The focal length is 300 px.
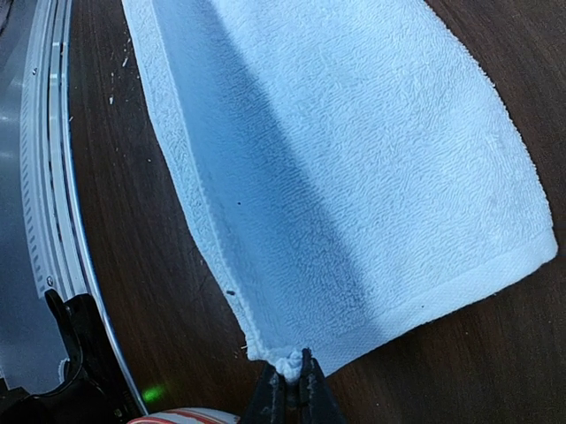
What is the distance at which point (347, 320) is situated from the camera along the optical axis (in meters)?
0.126

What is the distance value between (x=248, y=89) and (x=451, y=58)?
0.338 feet

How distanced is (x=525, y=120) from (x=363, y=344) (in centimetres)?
12.7

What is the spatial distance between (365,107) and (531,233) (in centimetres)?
9.2

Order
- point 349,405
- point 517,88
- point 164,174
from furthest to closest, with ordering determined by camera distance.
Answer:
point 164,174 > point 349,405 > point 517,88

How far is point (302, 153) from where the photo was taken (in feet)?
0.450

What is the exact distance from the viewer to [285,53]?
14.0 cm

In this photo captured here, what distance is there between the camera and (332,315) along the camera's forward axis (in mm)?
129

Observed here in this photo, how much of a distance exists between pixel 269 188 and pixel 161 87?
0.103 m

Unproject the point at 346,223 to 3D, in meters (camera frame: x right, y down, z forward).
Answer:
(0.026, 0.006, 0.129)

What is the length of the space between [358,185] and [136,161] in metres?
0.144

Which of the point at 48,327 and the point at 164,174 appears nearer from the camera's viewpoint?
the point at 164,174

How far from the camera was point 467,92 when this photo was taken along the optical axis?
0.108 m

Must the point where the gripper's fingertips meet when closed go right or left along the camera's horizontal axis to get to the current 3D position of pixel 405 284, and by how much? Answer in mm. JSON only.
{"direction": "right", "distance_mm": 48}

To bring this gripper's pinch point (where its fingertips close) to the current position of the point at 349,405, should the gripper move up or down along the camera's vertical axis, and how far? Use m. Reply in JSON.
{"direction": "down", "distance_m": 0.045}

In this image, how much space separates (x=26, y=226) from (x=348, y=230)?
34.5cm

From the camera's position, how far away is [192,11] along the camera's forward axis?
0.166 meters

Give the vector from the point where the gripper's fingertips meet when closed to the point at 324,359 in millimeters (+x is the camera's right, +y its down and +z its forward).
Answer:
(15, 15, 35)

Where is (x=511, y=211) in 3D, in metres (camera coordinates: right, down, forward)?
(0.092, 0.000, 0.099)

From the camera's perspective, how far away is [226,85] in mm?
153

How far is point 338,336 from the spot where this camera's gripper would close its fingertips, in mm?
41

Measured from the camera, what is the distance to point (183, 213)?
165mm

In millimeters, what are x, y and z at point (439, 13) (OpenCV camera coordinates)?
(77, -100, 116)

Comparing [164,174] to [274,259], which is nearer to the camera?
[274,259]

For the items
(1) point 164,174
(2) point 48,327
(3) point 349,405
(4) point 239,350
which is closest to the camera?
(3) point 349,405

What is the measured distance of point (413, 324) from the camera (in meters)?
0.115

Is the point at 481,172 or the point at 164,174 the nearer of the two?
the point at 481,172
